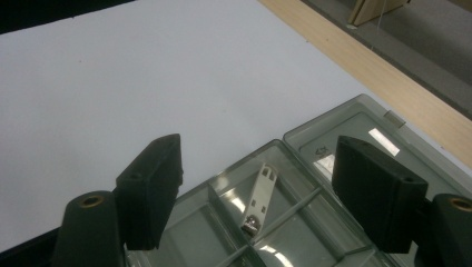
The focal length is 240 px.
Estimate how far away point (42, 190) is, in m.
0.19
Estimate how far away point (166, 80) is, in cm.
27.0
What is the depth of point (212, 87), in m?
0.27
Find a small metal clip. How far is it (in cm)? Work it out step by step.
Position in the image: (258, 196)
Edge pixels: (251, 197), (268, 203)
Apparent size = √((268 - 251)² + (203 - 197)²) = 18 px
Physical size ≈ 1.3 cm
Distance from the camera = focal length × physical size / apparent size = 240 × 1.3 / 18 = 17.3 cm
